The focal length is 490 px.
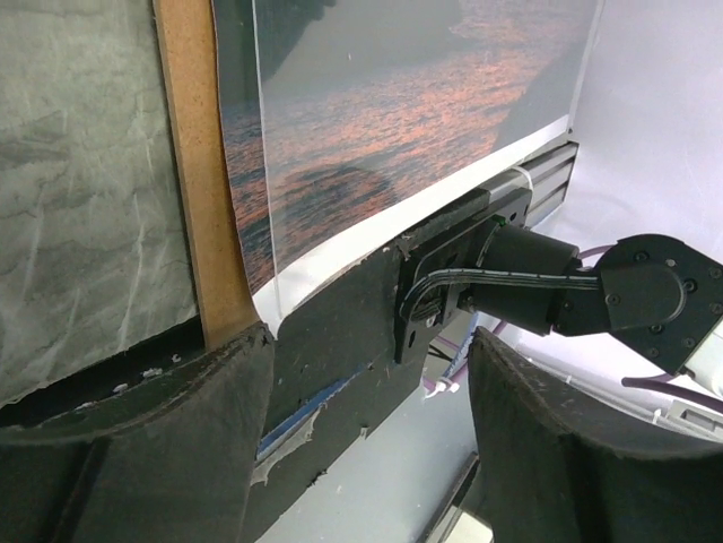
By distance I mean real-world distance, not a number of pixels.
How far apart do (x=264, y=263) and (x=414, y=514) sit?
1.338 ft

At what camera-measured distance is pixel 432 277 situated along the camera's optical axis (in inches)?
10.45

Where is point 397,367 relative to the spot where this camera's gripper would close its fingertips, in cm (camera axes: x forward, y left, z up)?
(14.0, -1.9, -3.8)

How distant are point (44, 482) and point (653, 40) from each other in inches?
22.86

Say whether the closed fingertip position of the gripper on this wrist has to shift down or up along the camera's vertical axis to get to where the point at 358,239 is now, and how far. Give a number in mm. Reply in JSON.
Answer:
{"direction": "up", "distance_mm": 32}

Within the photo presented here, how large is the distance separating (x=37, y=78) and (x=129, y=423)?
66 millimetres

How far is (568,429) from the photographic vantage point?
7.0 centimetres

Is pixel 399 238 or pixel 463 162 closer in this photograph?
pixel 399 238

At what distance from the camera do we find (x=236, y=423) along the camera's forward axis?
11.1 centimetres

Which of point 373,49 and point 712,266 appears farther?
point 712,266

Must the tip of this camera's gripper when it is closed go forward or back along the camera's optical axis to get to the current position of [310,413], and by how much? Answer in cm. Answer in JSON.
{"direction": "forward", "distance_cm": 6.9}

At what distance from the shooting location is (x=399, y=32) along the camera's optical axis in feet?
0.579

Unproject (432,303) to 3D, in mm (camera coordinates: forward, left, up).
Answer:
(279, -41, -19)

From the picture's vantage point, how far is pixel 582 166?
1.783 ft

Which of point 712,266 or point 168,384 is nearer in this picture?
point 168,384

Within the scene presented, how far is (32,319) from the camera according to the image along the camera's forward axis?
107 millimetres

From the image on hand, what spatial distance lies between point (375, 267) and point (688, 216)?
444mm

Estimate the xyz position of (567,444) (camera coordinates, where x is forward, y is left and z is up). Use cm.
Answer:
(6.2, -2.7, -2.3)

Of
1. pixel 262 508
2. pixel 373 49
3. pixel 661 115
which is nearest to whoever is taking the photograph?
pixel 373 49

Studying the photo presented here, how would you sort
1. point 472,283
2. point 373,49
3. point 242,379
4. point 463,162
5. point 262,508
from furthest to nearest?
1. point 472,283
2. point 463,162
3. point 262,508
4. point 373,49
5. point 242,379

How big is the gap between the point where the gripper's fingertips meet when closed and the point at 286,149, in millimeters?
61

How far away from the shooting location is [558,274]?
11.06 inches

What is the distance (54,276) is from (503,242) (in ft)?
0.816

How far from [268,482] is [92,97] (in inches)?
6.42

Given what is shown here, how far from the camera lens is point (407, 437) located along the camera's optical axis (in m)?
0.360

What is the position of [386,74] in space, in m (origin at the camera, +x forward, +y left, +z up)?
(0.180, -0.010, 0.073)

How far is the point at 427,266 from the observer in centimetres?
25.7
